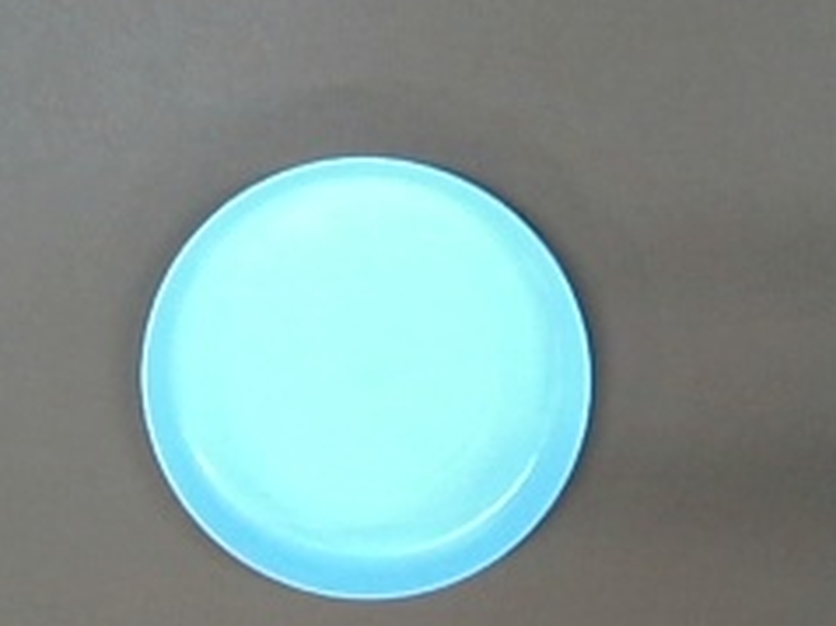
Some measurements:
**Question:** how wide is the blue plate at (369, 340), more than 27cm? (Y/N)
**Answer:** N

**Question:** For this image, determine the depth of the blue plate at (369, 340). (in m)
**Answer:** 0.573m

